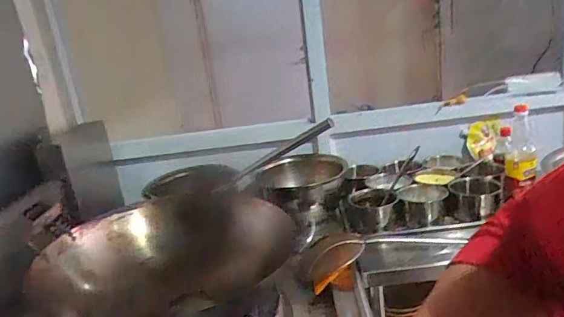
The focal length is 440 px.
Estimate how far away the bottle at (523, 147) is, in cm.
123.8
